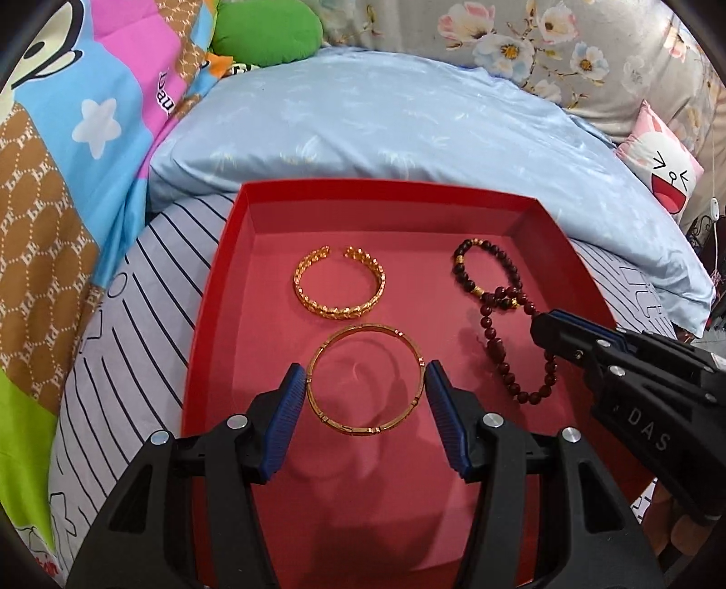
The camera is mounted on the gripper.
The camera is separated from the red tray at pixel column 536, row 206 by 20 centimetres.
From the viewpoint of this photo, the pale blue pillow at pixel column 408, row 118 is 30 centimetres away.
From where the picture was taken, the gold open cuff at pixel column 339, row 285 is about 18 centimetres away.
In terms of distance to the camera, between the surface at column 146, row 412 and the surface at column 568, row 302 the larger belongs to the surface at column 568, row 302.
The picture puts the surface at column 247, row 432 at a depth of 7 centimetres.
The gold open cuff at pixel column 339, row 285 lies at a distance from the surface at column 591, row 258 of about 28 centimetres.
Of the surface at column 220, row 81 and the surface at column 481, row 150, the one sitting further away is the surface at column 220, row 81.
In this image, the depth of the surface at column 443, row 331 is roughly 17 centimetres.
